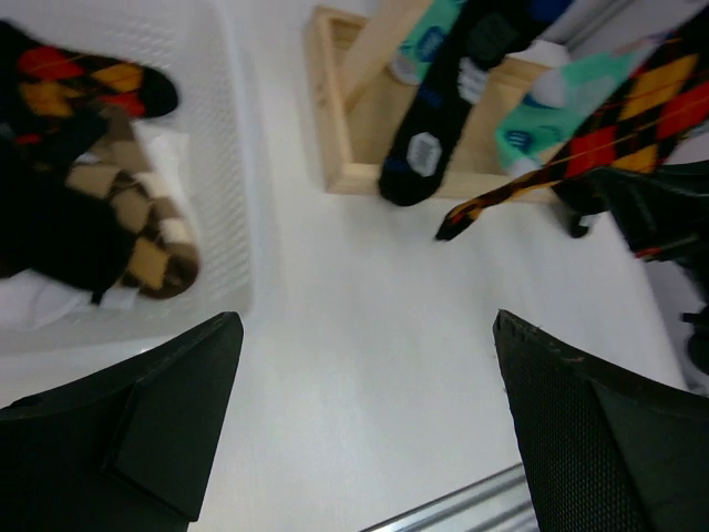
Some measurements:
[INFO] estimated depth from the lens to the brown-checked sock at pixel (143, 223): 39.3 cm
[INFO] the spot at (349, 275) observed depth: 50.8 cm
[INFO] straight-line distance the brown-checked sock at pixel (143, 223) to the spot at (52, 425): 37.0 cm
